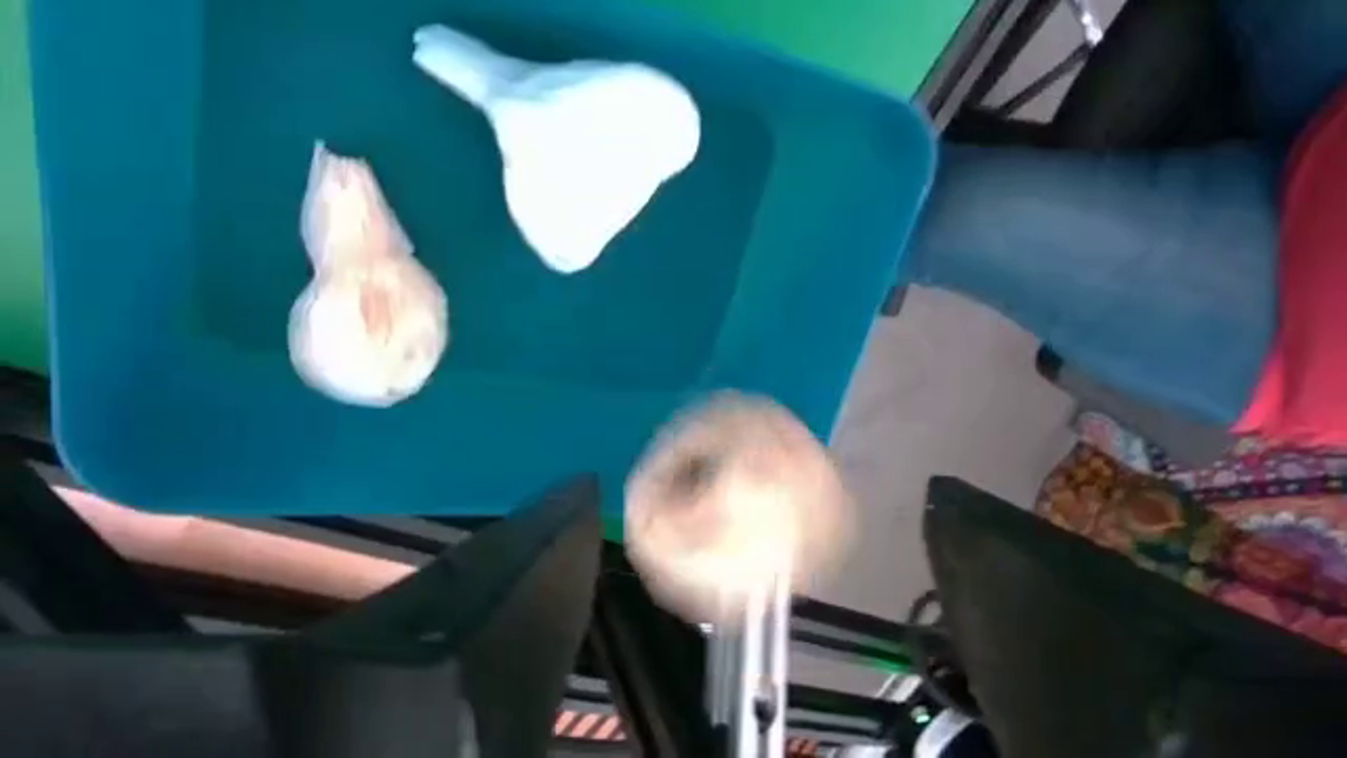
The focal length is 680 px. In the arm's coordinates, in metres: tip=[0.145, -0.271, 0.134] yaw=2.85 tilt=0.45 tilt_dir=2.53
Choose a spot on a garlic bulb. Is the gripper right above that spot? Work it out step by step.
Garlic bulb: at (371, 308)
Where the gripper would land: (528, 257)
Gap right in the image ≈ -0.051 m
Gap up in the image ≈ 0.002 m
Image right, in the arm's axes = (cos(yaw), sin(yaw)) = (cos(2.85), sin(2.85)) = (-0.958, 0.287)
Image up, in the arm's axes = (-sin(yaw), cos(yaw)) = (-0.287, -0.958)
Move = gap right × image right + gap up × image up = -0.051 × (-0.958, 0.287) + 0.002 × (-0.287, -0.958) = (0.048, -0.017) m
Goal = tip + move = (0.145, -0.271) + (0.048, -0.017) = (0.193, -0.288) m
Length of the move = √(0.048² + (-0.017)²) = 0.051 m
Lined up (within 0.02 m)? 0.051 ≥ 0.02, so no
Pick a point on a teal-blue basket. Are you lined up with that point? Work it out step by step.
Teal-blue basket: at (194, 91)
Where the gripper would land: (528, 257)
Gap right in the image ≈ -0.081 m
Gap up in the image ≈ 0.054 m
Image right, in the arm's axes = (cos(yaw), sin(yaw)) = (cos(2.85), sin(2.85)) = (-0.958, 0.287)
Image up, in the arm's axes = (-sin(yaw), cos(yaw)) = (-0.287, -0.958)
Move = gap right × image right + gap up × image up = -0.081 × (-0.958, 0.287) + 0.054 × (-0.287, -0.958) = (0.062, -0.075) m
Goal = tip + move = (0.145, -0.271) + (0.062, -0.075) = (0.207, -0.346) m
Length of the move = √(0.062² + (-0.075)²) = 0.097 m
Lined up (within 0.02 m)? 0.097 ≥ 0.02, so no
